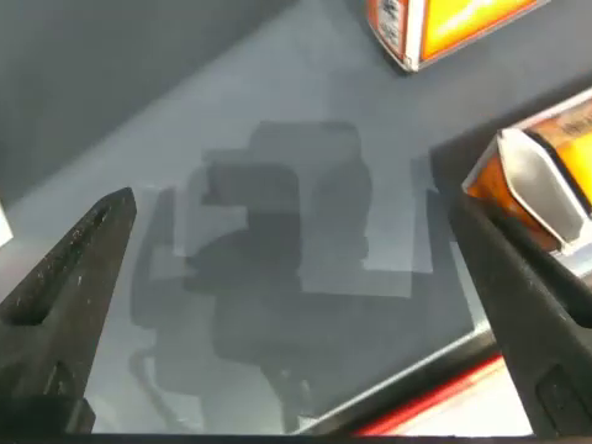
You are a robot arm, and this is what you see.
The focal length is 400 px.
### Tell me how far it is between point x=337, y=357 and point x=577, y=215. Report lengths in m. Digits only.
0.081

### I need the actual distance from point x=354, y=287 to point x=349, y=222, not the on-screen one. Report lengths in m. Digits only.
0.024

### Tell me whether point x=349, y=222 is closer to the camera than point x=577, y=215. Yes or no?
no

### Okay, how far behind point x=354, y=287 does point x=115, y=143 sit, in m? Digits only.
0.037

